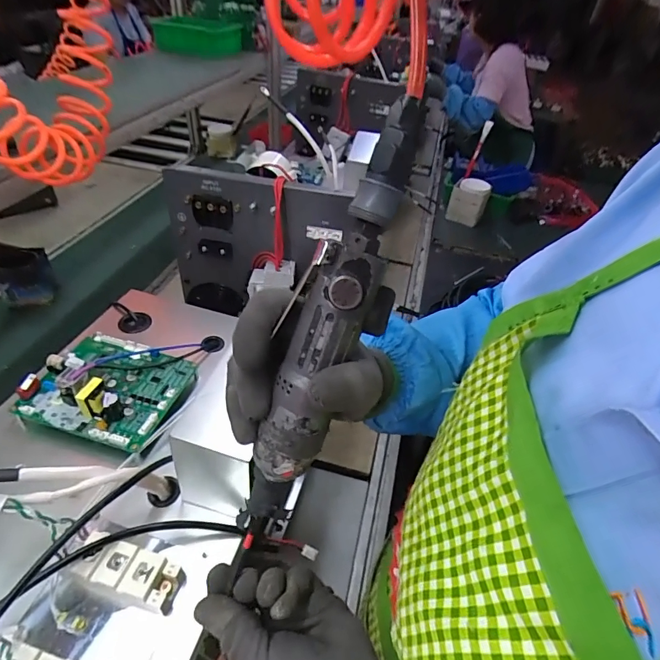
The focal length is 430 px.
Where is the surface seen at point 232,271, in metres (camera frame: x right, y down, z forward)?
(-0.164, -0.098, 0.721)

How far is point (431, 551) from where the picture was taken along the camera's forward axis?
0.242 metres

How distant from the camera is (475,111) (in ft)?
5.578

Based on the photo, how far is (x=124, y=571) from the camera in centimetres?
33.9

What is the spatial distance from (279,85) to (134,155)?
0.649m

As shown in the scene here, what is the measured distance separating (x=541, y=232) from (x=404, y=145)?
1459 mm

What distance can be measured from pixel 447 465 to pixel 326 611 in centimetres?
14.4

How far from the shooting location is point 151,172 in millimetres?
1574

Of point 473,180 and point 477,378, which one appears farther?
point 473,180

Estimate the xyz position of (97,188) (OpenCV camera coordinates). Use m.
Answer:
(-0.838, -0.510, 1.553)

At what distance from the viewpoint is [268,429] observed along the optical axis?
0.827ft

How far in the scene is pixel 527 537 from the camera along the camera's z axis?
187 millimetres

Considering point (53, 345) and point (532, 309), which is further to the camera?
point (53, 345)

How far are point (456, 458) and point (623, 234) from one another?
0.555 feet

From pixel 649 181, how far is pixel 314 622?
0.354m

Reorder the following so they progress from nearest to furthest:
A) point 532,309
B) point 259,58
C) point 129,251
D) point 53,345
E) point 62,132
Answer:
point 532,309 < point 62,132 < point 53,345 < point 129,251 < point 259,58

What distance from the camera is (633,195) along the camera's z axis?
10.08 inches

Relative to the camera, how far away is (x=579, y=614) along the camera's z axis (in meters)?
0.159

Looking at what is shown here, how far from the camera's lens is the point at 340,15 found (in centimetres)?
40.5

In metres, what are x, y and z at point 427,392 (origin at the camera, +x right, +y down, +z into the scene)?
(0.075, 0.048, 0.332)

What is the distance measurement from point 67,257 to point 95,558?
976mm

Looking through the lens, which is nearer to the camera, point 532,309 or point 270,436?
point 270,436

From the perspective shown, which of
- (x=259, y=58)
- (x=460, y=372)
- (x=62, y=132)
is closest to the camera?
(x=460, y=372)
